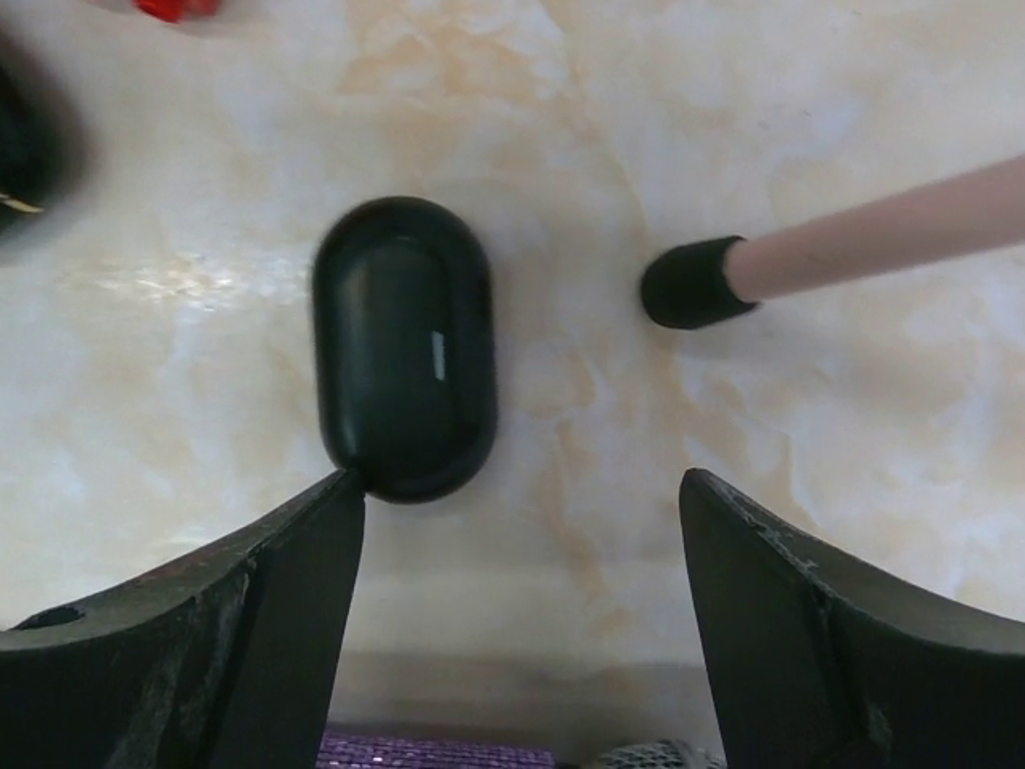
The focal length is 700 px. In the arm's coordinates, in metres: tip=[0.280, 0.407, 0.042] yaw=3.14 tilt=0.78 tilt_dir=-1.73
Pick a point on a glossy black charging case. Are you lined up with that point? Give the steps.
Glossy black charging case: at (401, 265)
Where the gripper would land if lowered straight down: (509, 462)
Offset right in the picture ≈ -0.025 m
Offset up in the picture ≈ 0.046 m
Picture right, in the arm's axes = (cos(yaw), sin(yaw)) = (cos(3.14), sin(3.14)) = (-1.000, 0.002)
Picture up, in the arm's axes = (-sin(yaw), cos(yaw)) = (-0.002, -1.000)
Move = offset right × picture right + offset up × picture up = -0.025 × (-1.000, 0.002) + 0.046 × (-0.002, -1.000) = (0.025, -0.046) m
New position = tip + move = (0.280, 0.407) + (0.025, -0.046) = (0.305, 0.361) m
Length of the move = √(0.025² + (-0.046)²) = 0.052 m
Lined up (within 0.02 m)? 0.052 ≥ 0.02, so no
